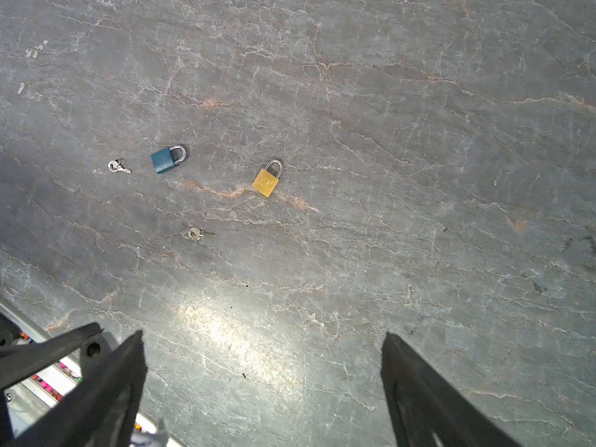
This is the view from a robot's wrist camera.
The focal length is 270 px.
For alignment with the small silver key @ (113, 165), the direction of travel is left.
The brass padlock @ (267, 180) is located 24cm from the end effector's fingertips.
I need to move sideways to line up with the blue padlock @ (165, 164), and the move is 12cm to the left.
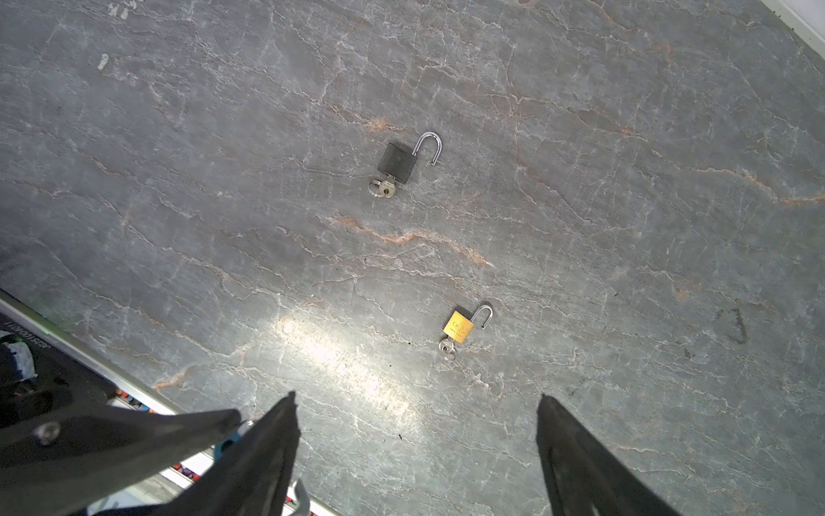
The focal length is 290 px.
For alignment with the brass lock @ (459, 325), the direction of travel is right.
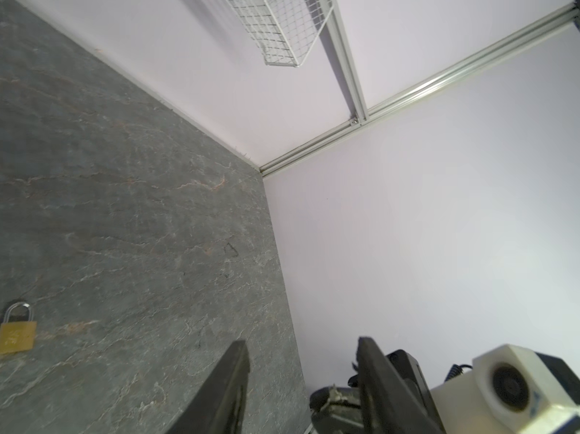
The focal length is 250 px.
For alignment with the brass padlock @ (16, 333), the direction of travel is left.
